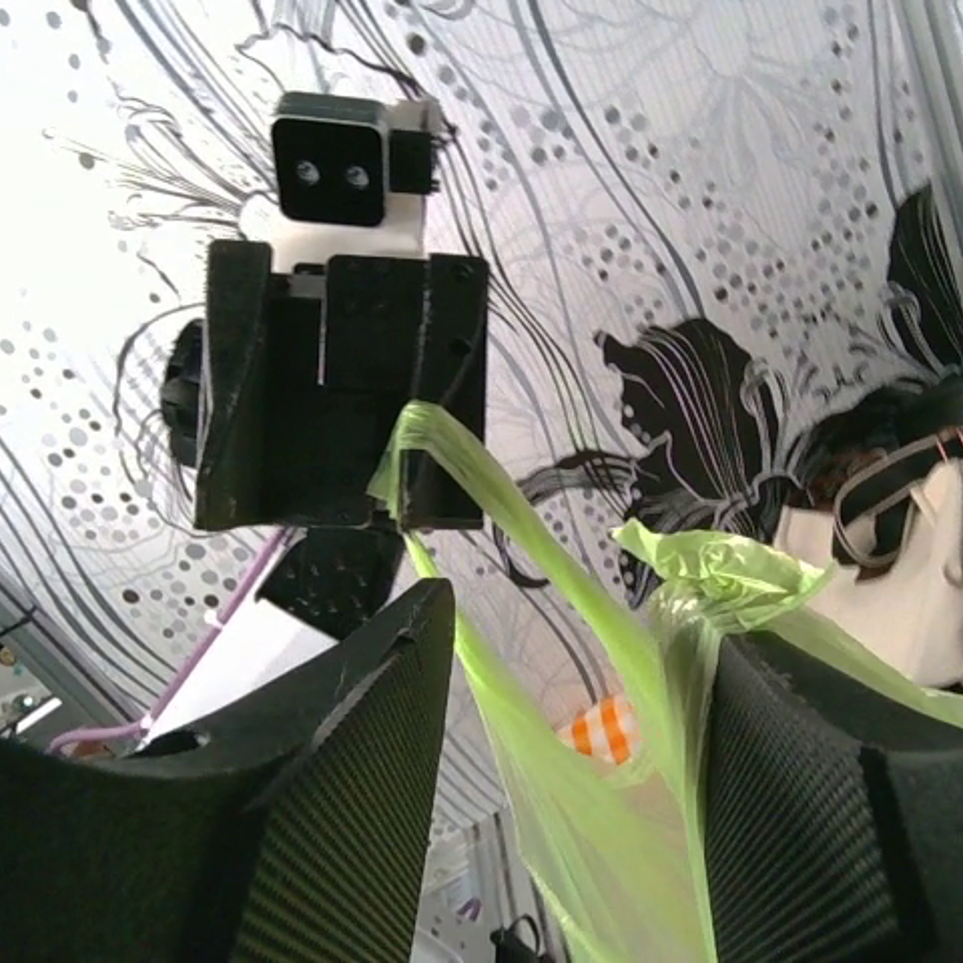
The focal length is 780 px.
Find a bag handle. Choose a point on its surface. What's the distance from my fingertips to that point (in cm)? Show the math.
Where the fingertips would meet: pixel (562, 589), depth ~ 14.9 cm
Bag handle: pixel (877, 492), depth ~ 79.1 cm
Ahead = object depth - fingertip depth = 79.1 - 14.9 = 64.2 cm
Right of the fingertips ~ 32.0 cm
Down from the fingertips ~ -1.9 cm
Distance = sqrt(ahead**2 + right**2 + down**2) = sqrt(64.2**2 + 32.0**2 + (-1.9)**2) = 71.8 cm
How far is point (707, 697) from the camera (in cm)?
11.4
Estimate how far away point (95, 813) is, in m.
0.043
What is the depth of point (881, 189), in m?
0.817
